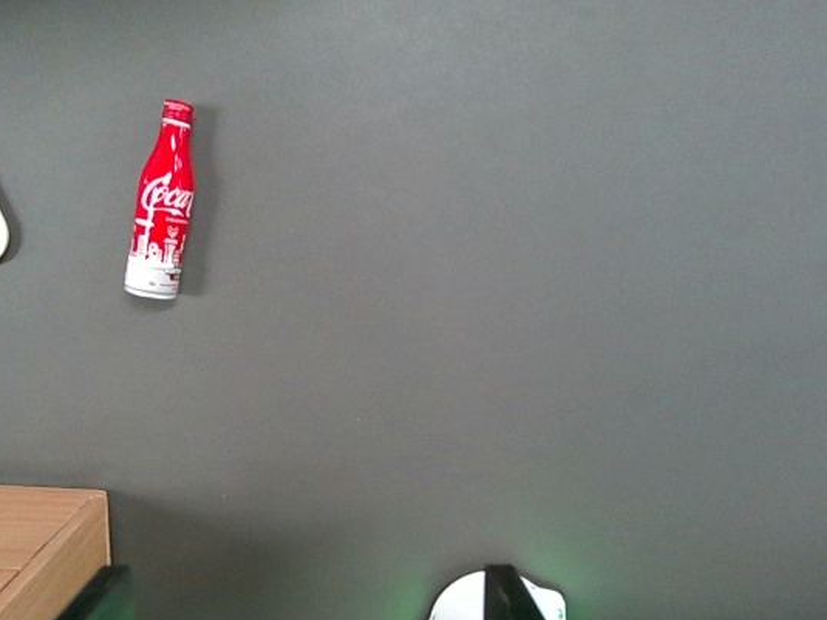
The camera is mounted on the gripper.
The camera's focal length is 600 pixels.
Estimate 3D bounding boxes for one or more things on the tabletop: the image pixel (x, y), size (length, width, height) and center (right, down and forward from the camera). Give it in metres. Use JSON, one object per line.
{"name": "red Coca-Cola bottle", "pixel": [166, 187], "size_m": [0.183, 0.050, 0.041], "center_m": [-0.240, -0.106, 0.568]}

